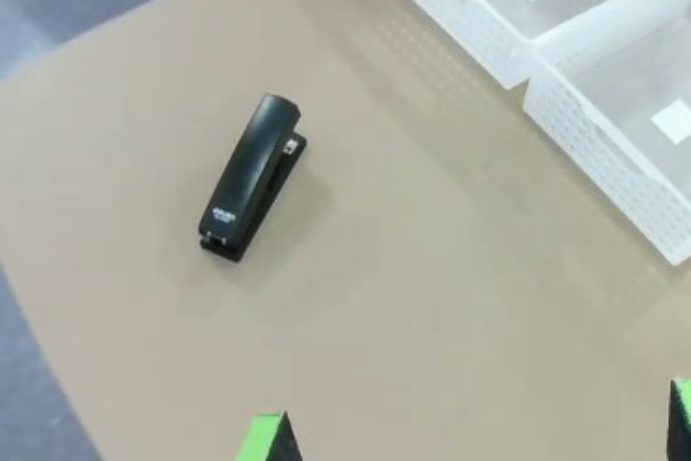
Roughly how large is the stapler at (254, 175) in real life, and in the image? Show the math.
True span ≈ 12.1 cm
Edge pixels: (215, 252), (292, 103)
Span in pixels = √((292 − 215)² + (252 − 103)²) = 168 px
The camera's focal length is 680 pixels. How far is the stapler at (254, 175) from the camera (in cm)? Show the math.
Depth = focal length × true span / span in pixels = 680 × 12.1 / 168 = 49.0 cm
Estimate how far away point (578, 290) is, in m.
0.511
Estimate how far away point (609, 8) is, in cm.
56.9
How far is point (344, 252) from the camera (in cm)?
49.7
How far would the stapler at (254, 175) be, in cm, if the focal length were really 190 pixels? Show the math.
Depth = focal length × true span / span in pixels = 190 × 12.1 / 168 = 13.7 cm
